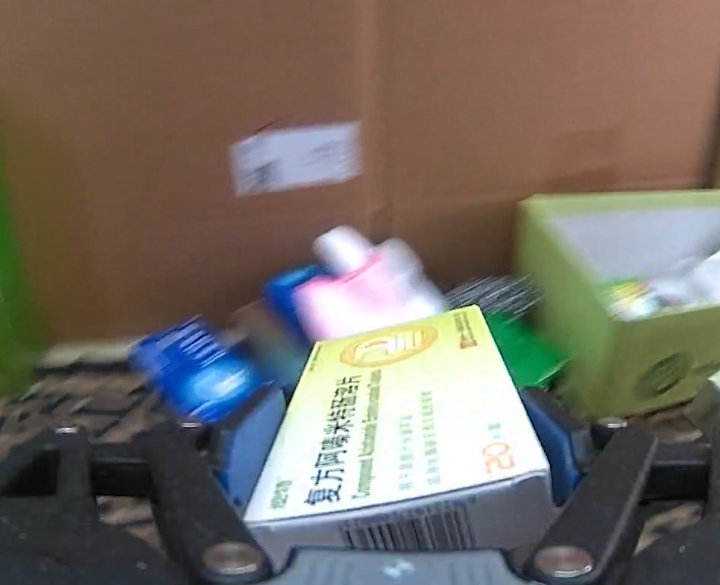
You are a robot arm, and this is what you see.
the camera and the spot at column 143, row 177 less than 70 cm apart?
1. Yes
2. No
1
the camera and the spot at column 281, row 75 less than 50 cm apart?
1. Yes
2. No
1
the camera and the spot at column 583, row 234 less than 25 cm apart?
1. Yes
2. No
2
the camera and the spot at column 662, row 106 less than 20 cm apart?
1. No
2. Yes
1
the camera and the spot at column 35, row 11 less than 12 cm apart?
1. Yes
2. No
2
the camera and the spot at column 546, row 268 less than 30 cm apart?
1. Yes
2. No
2
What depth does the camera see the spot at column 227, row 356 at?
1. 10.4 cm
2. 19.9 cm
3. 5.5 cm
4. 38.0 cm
4
